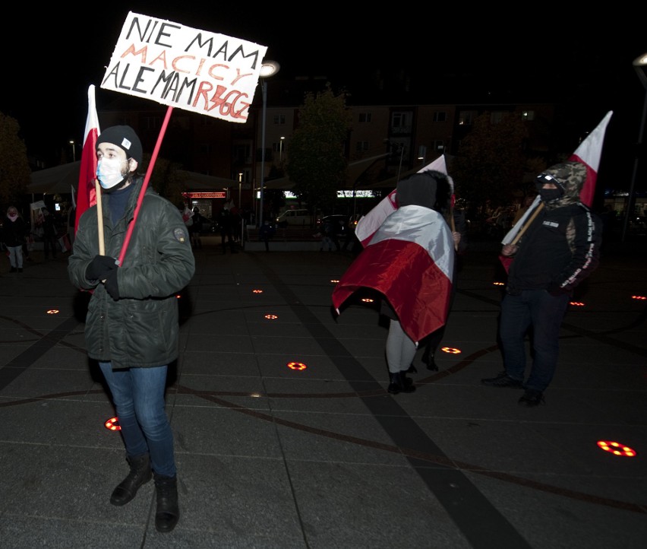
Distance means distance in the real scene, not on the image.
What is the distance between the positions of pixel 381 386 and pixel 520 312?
4.91 ft

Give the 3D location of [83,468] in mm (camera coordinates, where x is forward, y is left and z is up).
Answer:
(3027, 1565, -1262)

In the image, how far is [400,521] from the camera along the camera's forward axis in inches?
103

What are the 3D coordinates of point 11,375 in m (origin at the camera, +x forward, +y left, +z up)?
(4.54, 3.05, -0.99)

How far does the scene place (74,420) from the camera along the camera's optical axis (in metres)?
3.67

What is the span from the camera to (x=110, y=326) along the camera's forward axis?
97.3 inches

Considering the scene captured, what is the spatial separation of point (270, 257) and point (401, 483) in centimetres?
1355

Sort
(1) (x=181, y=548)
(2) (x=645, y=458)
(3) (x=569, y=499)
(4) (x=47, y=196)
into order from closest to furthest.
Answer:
(1) (x=181, y=548) → (3) (x=569, y=499) → (2) (x=645, y=458) → (4) (x=47, y=196)

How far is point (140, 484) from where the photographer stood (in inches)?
110

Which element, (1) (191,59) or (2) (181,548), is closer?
(2) (181,548)

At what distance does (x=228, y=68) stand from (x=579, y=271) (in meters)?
3.10

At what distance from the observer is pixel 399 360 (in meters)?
4.35

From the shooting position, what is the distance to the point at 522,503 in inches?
110

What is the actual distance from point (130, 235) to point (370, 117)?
43427 millimetres

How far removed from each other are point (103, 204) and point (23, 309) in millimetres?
6024

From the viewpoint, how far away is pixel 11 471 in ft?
9.70

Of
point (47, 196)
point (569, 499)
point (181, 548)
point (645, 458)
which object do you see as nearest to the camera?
point (181, 548)

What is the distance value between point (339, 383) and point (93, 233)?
285 cm

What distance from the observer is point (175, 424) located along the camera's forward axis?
11.9ft

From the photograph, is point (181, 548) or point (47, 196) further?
point (47, 196)

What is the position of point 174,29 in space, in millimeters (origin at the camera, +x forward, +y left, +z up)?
(2875, 926, 1519)

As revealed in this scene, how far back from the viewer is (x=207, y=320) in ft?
22.9

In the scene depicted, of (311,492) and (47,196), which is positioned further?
(47,196)
